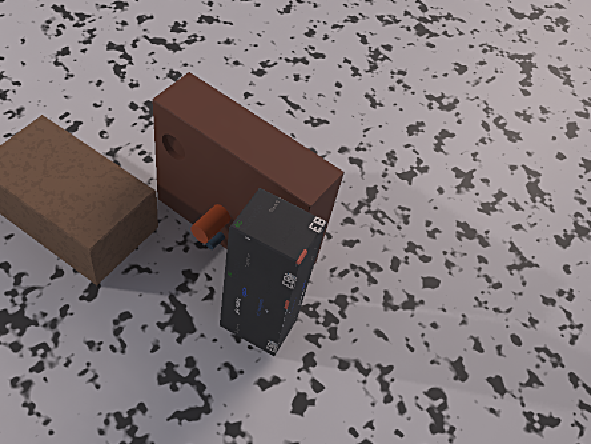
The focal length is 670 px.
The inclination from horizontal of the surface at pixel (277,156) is 0°.
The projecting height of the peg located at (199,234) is 0.02 m.
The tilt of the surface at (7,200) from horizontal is 89°.
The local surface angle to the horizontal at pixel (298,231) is 0°.
